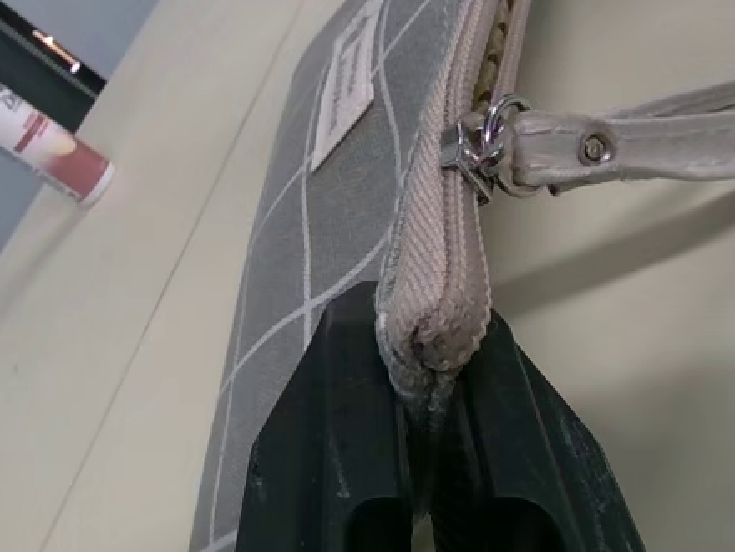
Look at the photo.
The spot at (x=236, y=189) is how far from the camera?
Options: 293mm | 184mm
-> 293mm
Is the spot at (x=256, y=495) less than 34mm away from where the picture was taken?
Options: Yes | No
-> No
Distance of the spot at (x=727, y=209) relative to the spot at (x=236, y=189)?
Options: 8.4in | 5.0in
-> 8.4in
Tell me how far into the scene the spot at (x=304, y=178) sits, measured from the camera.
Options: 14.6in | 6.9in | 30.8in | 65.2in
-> 6.9in
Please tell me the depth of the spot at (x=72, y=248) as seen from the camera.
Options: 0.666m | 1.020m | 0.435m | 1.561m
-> 0.435m
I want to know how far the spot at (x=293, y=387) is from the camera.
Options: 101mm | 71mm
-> 71mm
